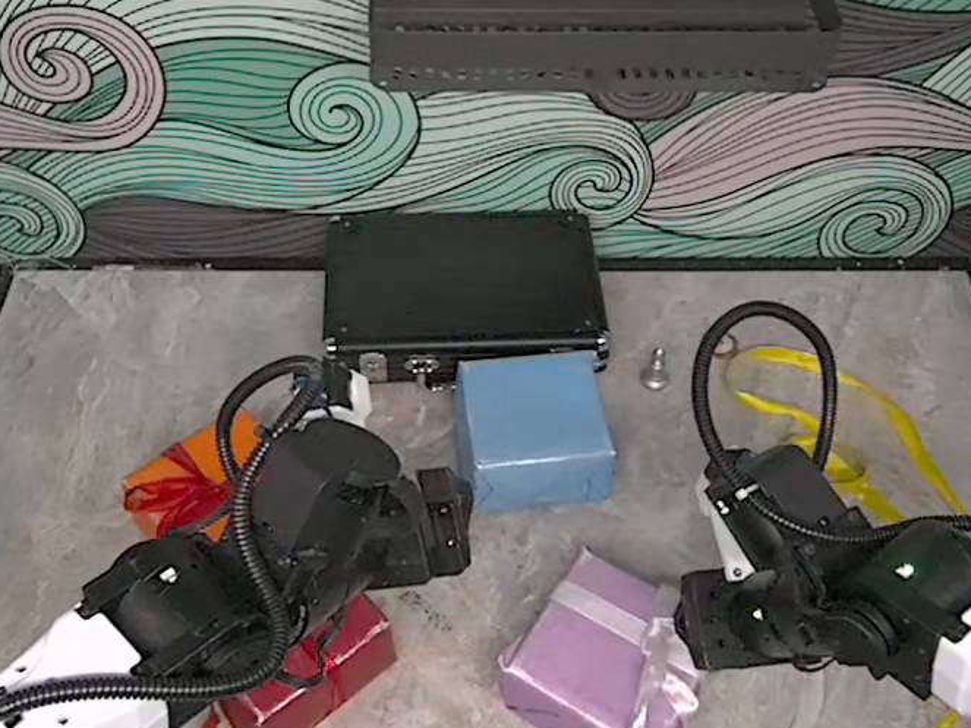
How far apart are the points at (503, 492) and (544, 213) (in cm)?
38.5
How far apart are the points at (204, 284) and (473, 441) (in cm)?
41.7
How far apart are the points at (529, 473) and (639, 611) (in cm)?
17.0
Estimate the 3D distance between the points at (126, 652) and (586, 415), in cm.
59.7
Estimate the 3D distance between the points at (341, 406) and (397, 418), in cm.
44.2
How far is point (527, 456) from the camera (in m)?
0.970
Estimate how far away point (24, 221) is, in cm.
124.1
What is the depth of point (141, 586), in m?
0.522
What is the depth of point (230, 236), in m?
1.241
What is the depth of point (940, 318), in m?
1.193
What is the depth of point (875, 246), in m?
1.271
